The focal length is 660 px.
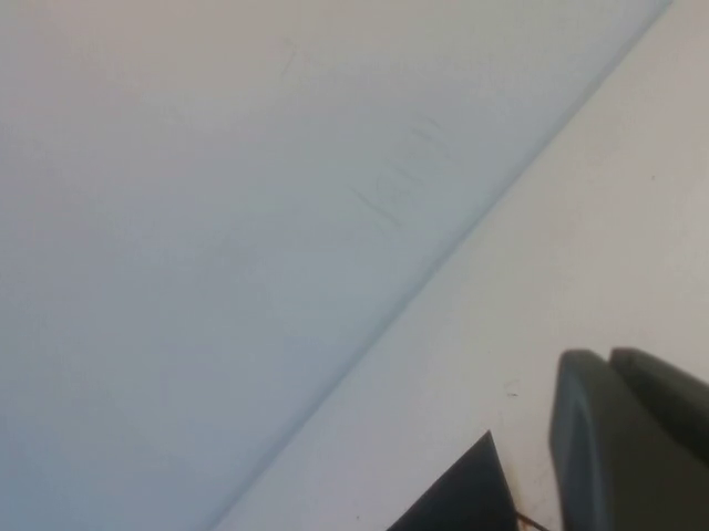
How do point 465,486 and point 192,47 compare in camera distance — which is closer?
point 465,486

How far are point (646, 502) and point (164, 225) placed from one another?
29.21 inches

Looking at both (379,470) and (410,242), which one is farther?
(410,242)

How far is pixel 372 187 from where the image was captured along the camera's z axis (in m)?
0.78

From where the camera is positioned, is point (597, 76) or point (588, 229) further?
point (597, 76)

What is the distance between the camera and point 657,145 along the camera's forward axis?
0.56 meters

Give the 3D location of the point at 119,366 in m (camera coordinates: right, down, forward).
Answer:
(-0.282, 0.117, 0.836)

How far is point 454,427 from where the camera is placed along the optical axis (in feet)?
1.88

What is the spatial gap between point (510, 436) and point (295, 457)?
17.14 inches

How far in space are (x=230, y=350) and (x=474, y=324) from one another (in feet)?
1.11

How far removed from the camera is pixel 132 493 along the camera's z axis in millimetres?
916

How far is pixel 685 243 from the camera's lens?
458mm

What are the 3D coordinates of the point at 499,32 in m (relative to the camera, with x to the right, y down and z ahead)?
(0.163, -0.255, 0.712)

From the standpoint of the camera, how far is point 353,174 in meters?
0.77

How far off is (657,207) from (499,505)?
0.26 meters

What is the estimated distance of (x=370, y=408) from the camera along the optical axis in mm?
758

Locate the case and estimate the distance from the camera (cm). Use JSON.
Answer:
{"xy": [465, 499], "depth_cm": 42.5}

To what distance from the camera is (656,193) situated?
52.4 cm
